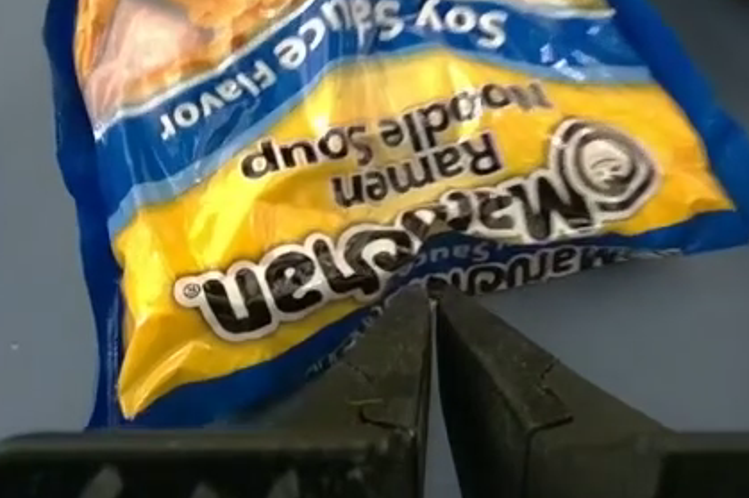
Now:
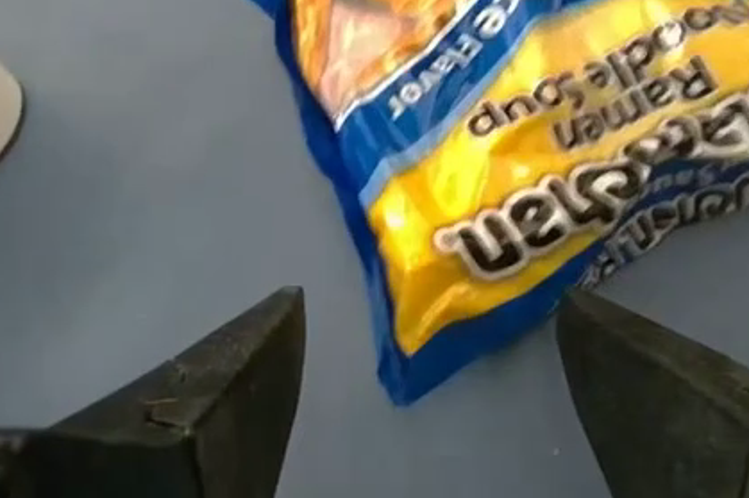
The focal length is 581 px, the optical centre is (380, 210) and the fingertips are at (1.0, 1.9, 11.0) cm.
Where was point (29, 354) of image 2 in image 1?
out of view
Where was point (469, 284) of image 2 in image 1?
[208, 343]
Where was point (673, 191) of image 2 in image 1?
[449, 263]
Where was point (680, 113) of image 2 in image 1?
[463, 187]
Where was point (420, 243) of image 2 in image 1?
[159, 291]
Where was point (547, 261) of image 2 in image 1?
[300, 327]
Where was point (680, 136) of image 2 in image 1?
[457, 212]
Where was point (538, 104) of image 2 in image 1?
[321, 153]
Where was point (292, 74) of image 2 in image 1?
[57, 63]
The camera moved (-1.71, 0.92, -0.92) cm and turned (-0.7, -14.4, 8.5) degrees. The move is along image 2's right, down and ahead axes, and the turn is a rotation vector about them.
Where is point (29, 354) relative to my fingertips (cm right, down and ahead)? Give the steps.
Match in image 1: out of view, so can't triangulate
Depth ≈ 15.1 cm
Right of the camera = (x - centre x) * depth / focal length = (29 - 380) * 15.1 / 581 = -9.1 cm
Down from the camera = (y - centre y) * depth / focal length = (354 - 210) * 15.1 / 581 = 3.7 cm
From the fingertips = (right, down, depth) - fingertips = (-9.1, 3.7, 15.1) - (1.0, 1.9, 11.0) = (-10.1, 1.8, 4.1) cm
Would the fingertips close on that exact spot? no
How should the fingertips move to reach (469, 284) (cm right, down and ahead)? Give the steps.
Match in image 1: (208, 343)
Lens distortion: small
Without the rotation = (208, 343) rotated by (0.7, 14.4, -8.5) degrees = (378, 343)
Parallax in x = 378 - 469 = -91 px
Pixels from centre = 378 - 380 = -2 px
Depth = (focal length * move right - pixels from centre * move ahead) / parallax = (581 * (-1.71) - (-2) * (-0.92)) / (-91) = (-993.51 - 1.84) / (-91) = -995.35 / (-91) = 10.9 cm
Right of the camera = (x - centre x) * depth / focal length = (469 - 380) * 10.9 / 581 = 1.7 cm
Down from the camera = (y - centre y) * depth / focal length = (284 - 210) * 10.9 / 581 = 1.4 cm
From the fingertips = (right, down, depth) - fingertips = (1.7, 1.4, 10.9) - (1.0, 1.9, 11.0) = (0.7, -0.5, -0.1) cm
Would the fingertips close on that exact spot? yes
